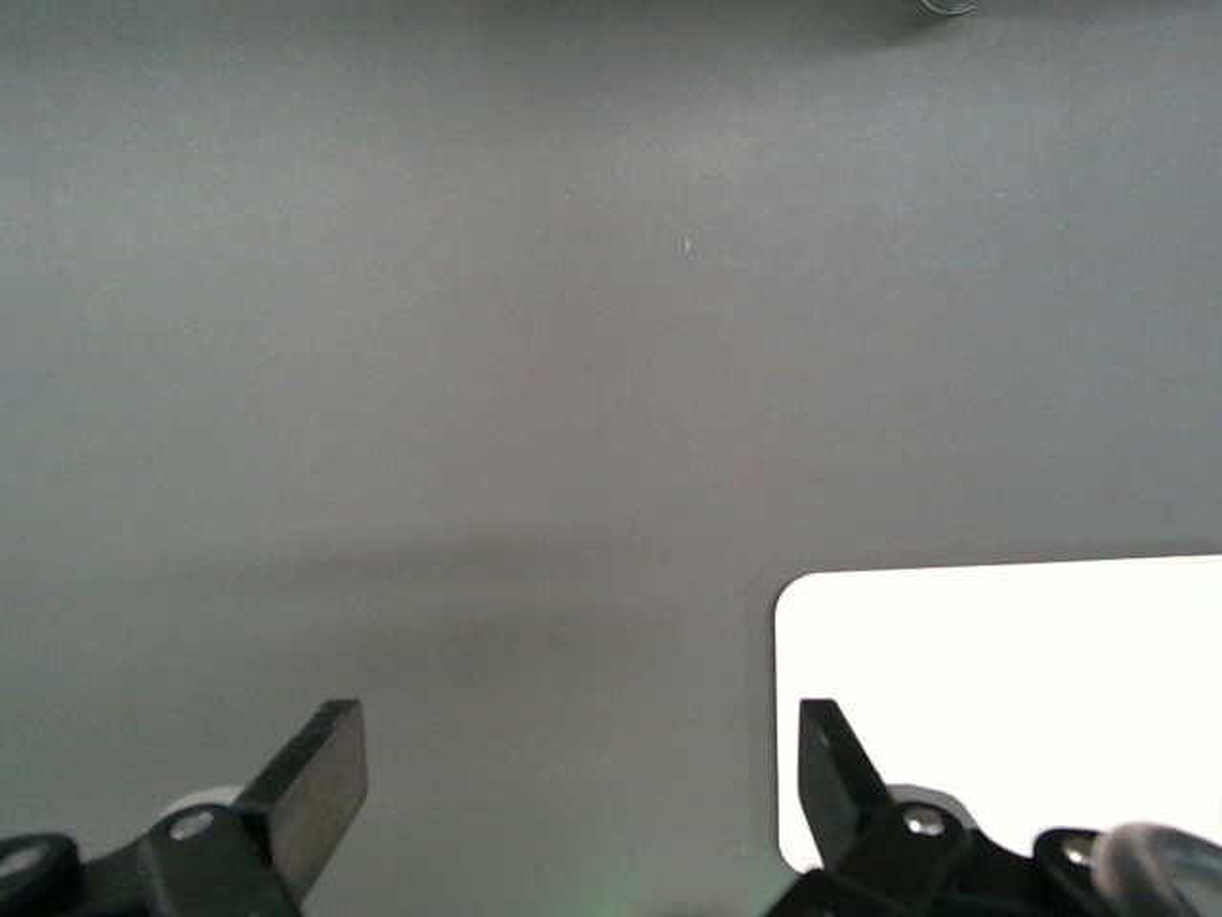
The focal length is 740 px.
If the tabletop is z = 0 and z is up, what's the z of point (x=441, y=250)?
Approximately 0.0 inches.
